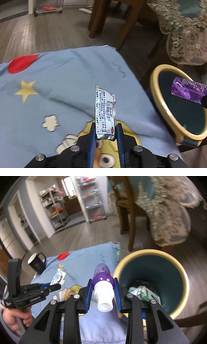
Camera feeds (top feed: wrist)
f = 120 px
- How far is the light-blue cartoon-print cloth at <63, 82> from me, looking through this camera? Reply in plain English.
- In this image, the depth of the light-blue cartoon-print cloth at <63, 82> is roughly 23.8 centimetres.
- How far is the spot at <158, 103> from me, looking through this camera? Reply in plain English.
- In this image, the depth of the spot at <158, 103> is roughly 23.3 centimetres.
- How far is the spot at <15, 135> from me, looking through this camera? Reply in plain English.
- In this image, the depth of the spot at <15, 135> is roughly 14.3 centimetres.
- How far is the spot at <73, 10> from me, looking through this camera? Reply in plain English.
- In this image, the depth of the spot at <73, 10> is roughly 127.5 centimetres.
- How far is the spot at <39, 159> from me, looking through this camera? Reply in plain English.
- In this image, the depth of the spot at <39, 159> is roughly 5.8 centimetres.
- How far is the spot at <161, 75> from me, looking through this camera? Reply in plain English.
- In this image, the depth of the spot at <161, 75> is roughly 32.1 centimetres.
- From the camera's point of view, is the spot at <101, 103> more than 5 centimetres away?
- Yes.
